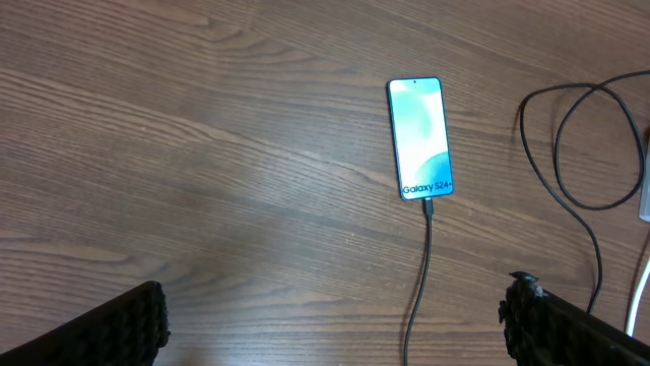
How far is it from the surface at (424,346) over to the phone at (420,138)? 10.8 inches
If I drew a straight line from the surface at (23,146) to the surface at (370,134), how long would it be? 15.0 inches
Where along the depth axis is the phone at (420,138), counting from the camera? 16.9 inches
